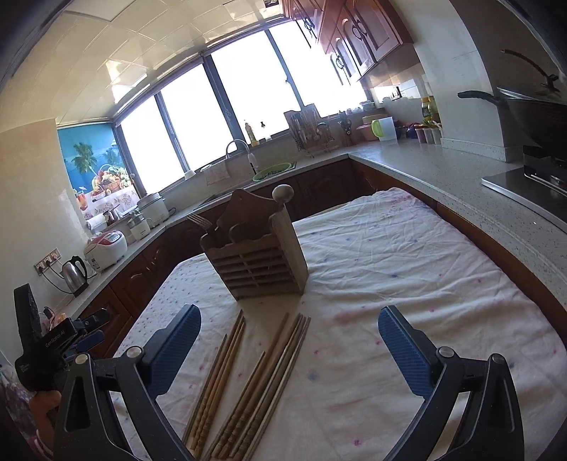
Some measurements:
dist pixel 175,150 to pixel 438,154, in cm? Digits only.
227

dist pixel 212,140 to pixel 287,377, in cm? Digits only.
219

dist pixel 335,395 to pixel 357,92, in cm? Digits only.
216

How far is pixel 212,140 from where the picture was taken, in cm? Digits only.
191

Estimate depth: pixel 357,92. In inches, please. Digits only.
62

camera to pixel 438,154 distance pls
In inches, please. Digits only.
23

